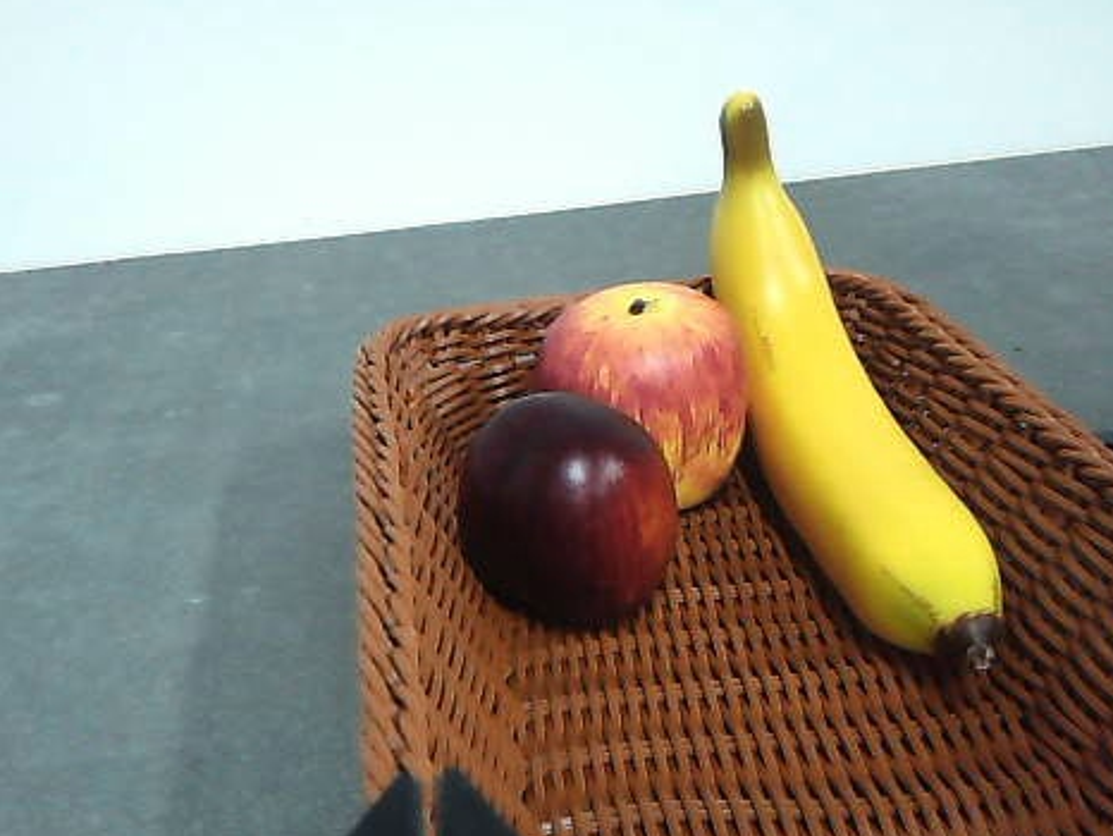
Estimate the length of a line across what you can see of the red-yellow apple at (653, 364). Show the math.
True span ≈ 6.9 cm
Endpoints: (577, 300), (741, 439)
Span in the image = √((741 - 577)² + (439 - 300)²) = 215 px
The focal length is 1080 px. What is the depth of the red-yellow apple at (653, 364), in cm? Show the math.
Distance from the camera = focal length × true span / span in the image = 1080 × 6.9 / 215 = 34.7 cm
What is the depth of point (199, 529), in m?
0.40
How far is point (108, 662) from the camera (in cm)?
33.9
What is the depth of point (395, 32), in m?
0.64
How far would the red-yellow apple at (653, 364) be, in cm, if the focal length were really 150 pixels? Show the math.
Distance from the camera = focal length × true span / span in the image = 150 × 6.9 / 215 = 4.8 cm
